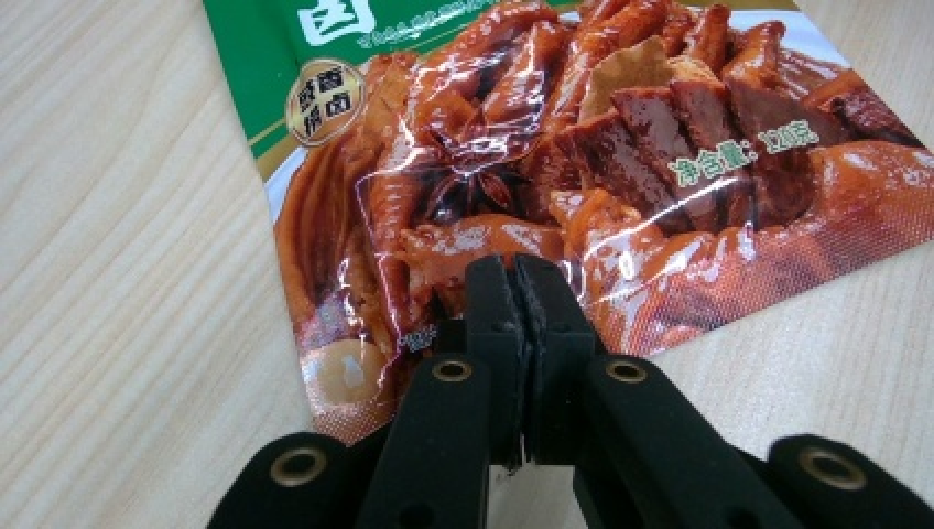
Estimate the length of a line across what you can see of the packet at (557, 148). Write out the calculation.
Actual span ≈ 16.0 cm
Edges: (276, 222), (853, 71)
Apparent span = √((853 - 276)² + (222 - 71)²) = 596 px
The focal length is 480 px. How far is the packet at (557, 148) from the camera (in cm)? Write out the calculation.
Distance = focal length × actual span / apparent span = 480 × 16.0 / 596 = 12.9 cm
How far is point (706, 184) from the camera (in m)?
0.114
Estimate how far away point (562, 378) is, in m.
0.074
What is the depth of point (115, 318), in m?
0.121
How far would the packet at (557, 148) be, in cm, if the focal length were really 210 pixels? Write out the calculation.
Distance = focal length × actual span / apparent span = 210 × 16.0 / 596 = 5.6 cm
